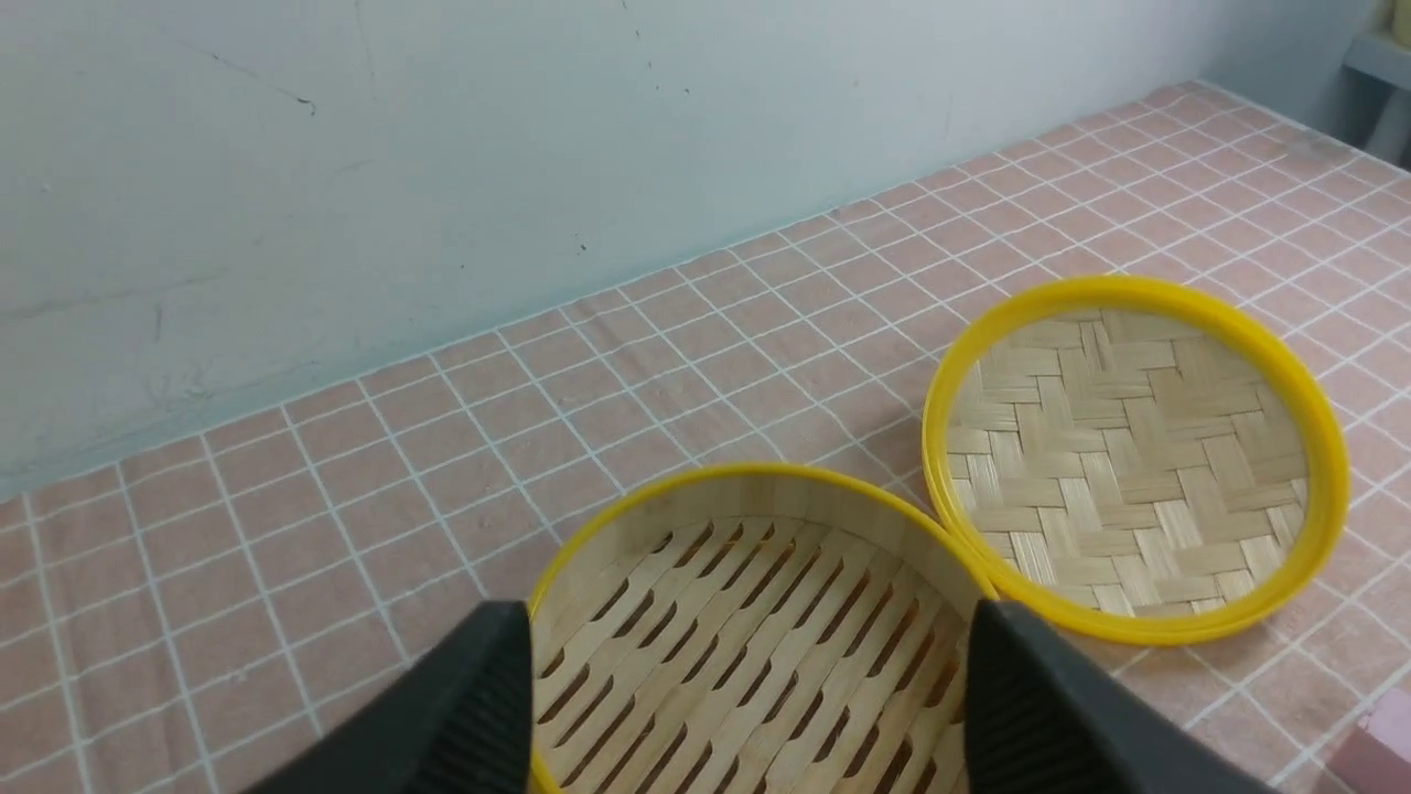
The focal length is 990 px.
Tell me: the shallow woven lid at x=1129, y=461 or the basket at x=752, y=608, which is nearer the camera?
The basket is closer to the camera.
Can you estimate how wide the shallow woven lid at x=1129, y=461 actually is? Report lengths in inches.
Maybe 7.8 inches.
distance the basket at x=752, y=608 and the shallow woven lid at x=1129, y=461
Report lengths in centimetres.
Roughly 25.2 centimetres.
